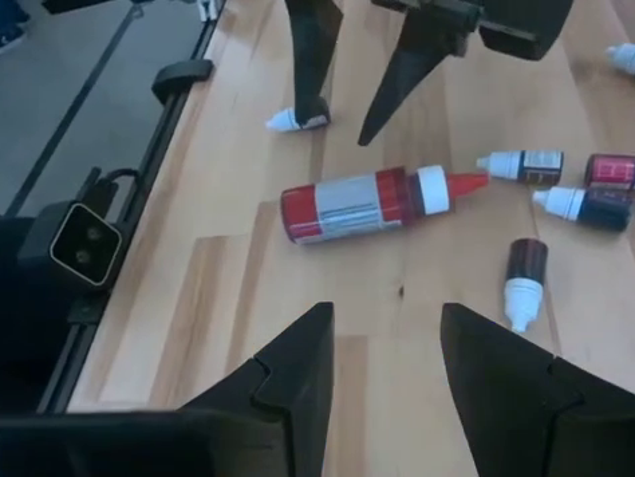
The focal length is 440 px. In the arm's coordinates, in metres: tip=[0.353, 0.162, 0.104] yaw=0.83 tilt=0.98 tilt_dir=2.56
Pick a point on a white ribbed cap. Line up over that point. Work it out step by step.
White ribbed cap: pixel (430, 174)
Spot straight below the gripper: (425, 423)
Error right in the picture ≈ 0.017 m
Error up in the picture ≈ 0.128 m
Picture right, in the arm's axes = (cos(yaw), sin(yaw)) = (cos(0.83), sin(0.83)) = (0.675, 0.738)
Picture up, in the arm's axes = (-sin(yaw), cos(yaw)) = (-0.738, 0.675)
Move = error right × picture right + error up × picture up = 0.017 × (0.675, 0.738) + 0.128 × (-0.738, 0.675) = (-0.083, 0.099) m
New position = tip + move = (0.353, 0.162) + (-0.083, 0.099) = (0.270, 0.261) m
Length of the move = √((-0.083)² + 0.099²) = 0.129 m
Already lined up (within 0.02 m)? 0.129 ≥ 0.02, so no
